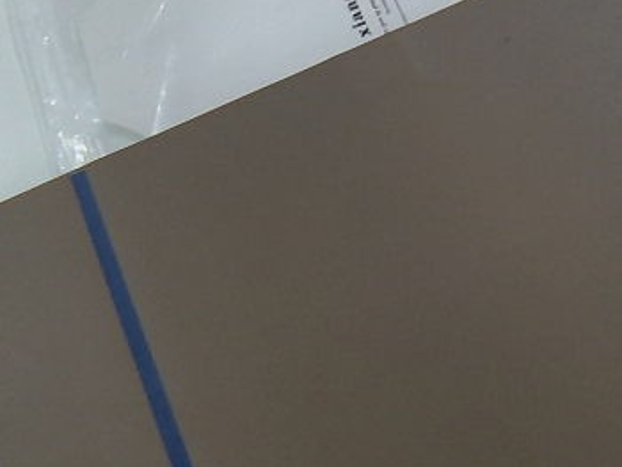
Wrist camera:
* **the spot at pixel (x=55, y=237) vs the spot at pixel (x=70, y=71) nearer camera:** The spot at pixel (x=55, y=237)
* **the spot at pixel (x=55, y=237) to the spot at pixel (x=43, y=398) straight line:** 9.6 centimetres
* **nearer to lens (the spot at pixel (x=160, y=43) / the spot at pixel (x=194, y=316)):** The spot at pixel (x=194, y=316)
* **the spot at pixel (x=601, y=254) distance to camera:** 42.6 centimetres
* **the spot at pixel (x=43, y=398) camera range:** 45.7 centimetres
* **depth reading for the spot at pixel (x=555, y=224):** 43.9 centimetres
